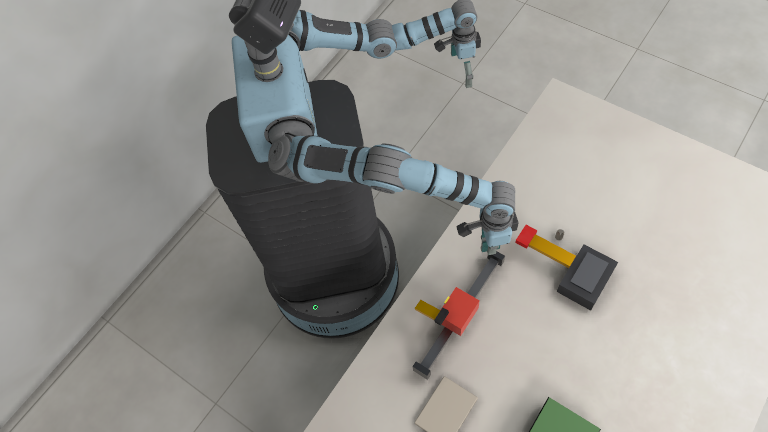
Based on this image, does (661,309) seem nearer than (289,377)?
Yes

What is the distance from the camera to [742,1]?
10.519 ft

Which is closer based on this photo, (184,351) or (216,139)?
(216,139)

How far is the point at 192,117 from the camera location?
256.2 cm

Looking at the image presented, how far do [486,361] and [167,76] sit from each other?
151.2cm

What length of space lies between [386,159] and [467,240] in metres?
0.666

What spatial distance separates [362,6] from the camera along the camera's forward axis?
324.7 cm

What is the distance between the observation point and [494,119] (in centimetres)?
298.9

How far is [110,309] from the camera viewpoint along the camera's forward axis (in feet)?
8.822

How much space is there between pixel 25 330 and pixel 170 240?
2.208ft

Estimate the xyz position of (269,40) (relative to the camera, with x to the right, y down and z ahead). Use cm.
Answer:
(-23.5, -36.1, 133.9)

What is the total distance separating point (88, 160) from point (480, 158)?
1587mm

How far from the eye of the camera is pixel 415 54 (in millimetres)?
3212

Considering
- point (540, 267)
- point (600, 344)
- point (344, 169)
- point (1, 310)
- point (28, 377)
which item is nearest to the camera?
point (344, 169)

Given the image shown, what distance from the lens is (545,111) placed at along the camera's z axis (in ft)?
6.682

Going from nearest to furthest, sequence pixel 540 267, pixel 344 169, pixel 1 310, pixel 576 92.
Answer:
pixel 344 169 → pixel 540 267 → pixel 576 92 → pixel 1 310

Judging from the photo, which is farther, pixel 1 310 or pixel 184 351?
pixel 184 351

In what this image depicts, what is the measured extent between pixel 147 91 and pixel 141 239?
66.6 centimetres

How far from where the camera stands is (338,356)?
2.518 m

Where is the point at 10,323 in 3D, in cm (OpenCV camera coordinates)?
(-130.1, 37.5, 227.1)

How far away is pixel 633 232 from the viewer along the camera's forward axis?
71.56 inches

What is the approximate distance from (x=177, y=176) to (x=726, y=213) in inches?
78.39

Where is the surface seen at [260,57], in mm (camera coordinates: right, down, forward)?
(-275, -352, 1449)
